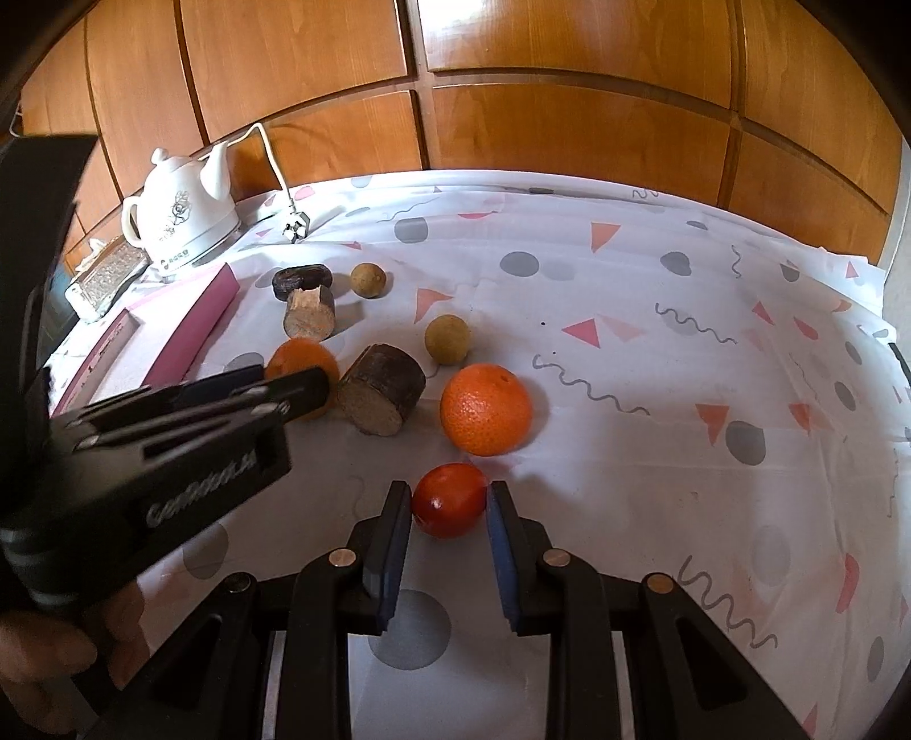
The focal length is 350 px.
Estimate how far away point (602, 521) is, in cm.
12.5
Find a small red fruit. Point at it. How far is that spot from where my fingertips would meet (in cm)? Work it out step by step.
Where the fingertips would meet: at (450, 493), depth ≈ 12.9 cm
Small red fruit: at (450, 500), depth ≈ 11.3 cm
Ahead = object depth − fingertip depth = 11.3 − 12.9 = -1.6 cm
Right of the fingertips ≈ 0.0 cm
Down from the fingertips ≈ -0.2 cm
Total distance = √(ahead² + right² + down²) = √((-1.6)² + 0.0² + (-0.2)²) = 1.6 cm
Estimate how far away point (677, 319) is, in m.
0.20
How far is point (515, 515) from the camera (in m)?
0.09
